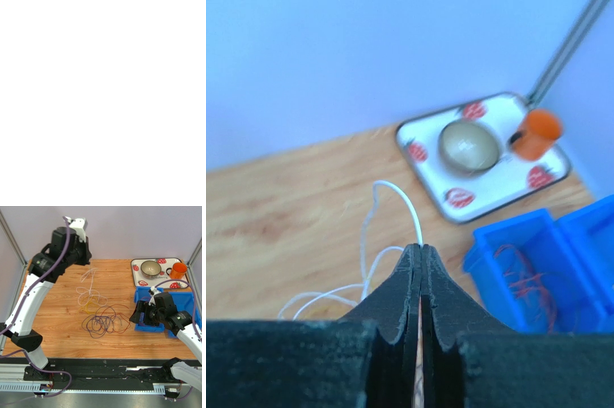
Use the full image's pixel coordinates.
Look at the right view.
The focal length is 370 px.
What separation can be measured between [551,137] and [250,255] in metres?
0.639

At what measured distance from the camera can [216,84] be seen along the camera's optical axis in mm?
541

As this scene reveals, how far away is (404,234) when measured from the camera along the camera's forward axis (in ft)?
2.288

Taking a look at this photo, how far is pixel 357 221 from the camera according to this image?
2.272 feet

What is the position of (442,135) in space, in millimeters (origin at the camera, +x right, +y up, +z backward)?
(66, 137, -740)

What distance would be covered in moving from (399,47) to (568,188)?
0.485m

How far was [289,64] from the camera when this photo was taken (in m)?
0.566

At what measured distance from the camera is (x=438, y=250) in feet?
2.279

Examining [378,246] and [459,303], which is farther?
[378,246]

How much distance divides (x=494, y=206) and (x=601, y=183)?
0.318 meters

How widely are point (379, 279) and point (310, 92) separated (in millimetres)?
344

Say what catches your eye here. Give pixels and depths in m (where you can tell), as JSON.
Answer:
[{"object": "bowl", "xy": [469, 144], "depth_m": 0.781}, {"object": "orange cup", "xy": [536, 135], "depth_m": 0.806}, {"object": "blue bin", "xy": [566, 255], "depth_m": 0.612}, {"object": "white cable", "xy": [398, 192]}, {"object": "strawberry tray", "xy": [429, 141], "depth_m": 0.807}]

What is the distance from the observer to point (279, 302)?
0.601m

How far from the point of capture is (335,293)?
2.043ft

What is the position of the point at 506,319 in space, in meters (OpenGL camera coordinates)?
(0.155, -0.185, -0.582)

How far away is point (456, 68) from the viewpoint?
0.753 m

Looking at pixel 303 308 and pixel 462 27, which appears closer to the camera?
pixel 303 308

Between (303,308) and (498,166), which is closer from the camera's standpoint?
(303,308)
